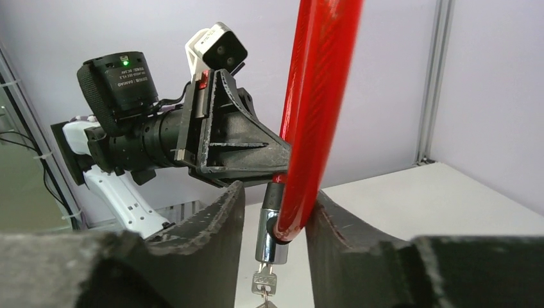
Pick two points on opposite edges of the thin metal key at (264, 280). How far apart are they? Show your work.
True size ≈ 1.8 cm
Opposite edges: (252, 278), (276, 282)
Size in the image = sqrt((276 - 252)^2 + (282 - 278)^2) = 24 px
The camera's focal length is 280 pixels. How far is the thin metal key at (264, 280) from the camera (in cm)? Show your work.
Depth = focal length * true size / size in the image = 280 * 1.8 / 24 = 21.0 cm
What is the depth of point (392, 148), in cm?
87.6
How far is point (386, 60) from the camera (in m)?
0.750
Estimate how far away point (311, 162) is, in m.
0.083
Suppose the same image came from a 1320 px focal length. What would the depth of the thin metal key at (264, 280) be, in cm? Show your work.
Depth = focal length * true size / size in the image = 1320 * 1.8 / 24 = 99.0 cm
